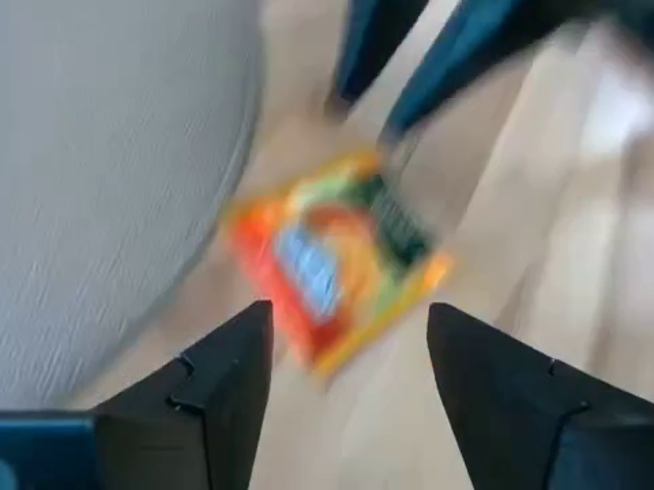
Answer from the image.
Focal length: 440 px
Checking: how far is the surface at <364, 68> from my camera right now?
Looks like 17.0 centimetres.
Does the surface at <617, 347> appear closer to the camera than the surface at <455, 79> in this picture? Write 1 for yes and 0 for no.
0
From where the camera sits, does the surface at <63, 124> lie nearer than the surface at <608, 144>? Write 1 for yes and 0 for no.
1
